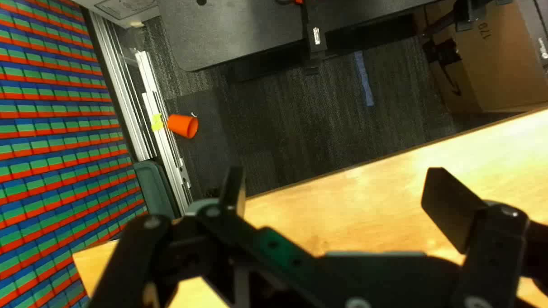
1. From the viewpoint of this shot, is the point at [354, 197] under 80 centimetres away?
yes
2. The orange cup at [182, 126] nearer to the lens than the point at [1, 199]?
no
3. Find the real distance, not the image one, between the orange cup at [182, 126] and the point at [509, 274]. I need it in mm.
The distance is about 1270 millimetres.
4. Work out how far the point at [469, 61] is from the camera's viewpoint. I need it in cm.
It's about 95.7 centimetres away.
